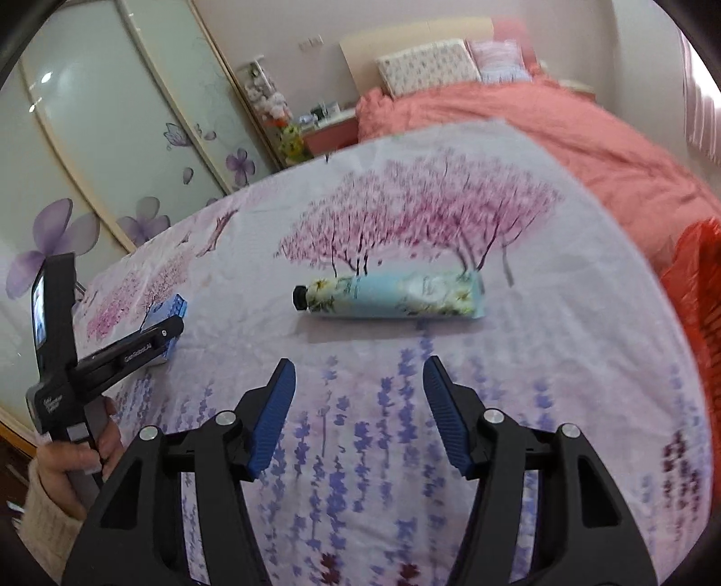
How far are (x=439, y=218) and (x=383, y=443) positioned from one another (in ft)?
0.531

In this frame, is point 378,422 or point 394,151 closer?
point 378,422

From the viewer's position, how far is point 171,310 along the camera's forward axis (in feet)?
0.710

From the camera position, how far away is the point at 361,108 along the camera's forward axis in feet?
4.911

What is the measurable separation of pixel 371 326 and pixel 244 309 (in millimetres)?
111

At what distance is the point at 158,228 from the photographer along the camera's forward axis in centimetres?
99.4

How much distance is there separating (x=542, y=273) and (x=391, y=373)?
10.8cm

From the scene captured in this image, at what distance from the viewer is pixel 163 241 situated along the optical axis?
42.7 centimetres

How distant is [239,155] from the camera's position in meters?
1.642

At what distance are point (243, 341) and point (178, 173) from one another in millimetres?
1437

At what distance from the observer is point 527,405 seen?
0.339 ft

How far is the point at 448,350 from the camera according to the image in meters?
0.136

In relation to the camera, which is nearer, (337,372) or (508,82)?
(337,372)

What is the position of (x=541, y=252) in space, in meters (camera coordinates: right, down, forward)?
(0.117, -0.026, 0.151)

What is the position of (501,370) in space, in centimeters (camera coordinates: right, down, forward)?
(6.8, 3.7, 11.9)

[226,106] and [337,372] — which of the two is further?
[226,106]

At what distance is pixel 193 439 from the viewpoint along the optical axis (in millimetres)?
66

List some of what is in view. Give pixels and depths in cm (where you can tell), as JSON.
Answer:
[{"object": "red bin", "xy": [703, 289]}, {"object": "pale blue floral squeeze tube", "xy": [390, 296], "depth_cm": 14.8}, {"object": "tree-patterned sheet", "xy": [563, 361], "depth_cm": 10.7}]
